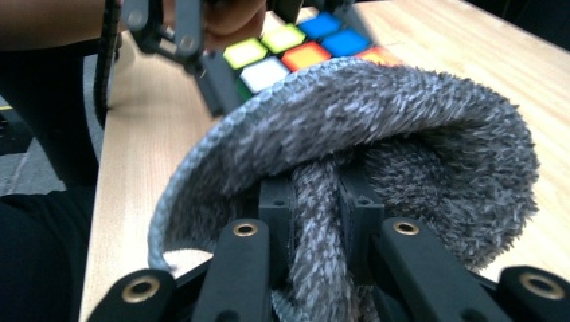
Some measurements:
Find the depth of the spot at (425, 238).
approximately 2.5 inches
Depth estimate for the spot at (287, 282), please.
approximately 2.9 inches
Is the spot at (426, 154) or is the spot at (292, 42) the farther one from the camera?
the spot at (292, 42)
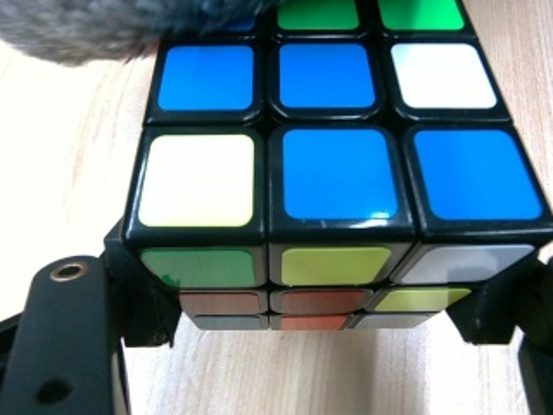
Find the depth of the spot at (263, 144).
approximately 2.7 inches
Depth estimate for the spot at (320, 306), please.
approximately 3.5 inches
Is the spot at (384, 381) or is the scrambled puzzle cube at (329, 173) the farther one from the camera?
the spot at (384, 381)
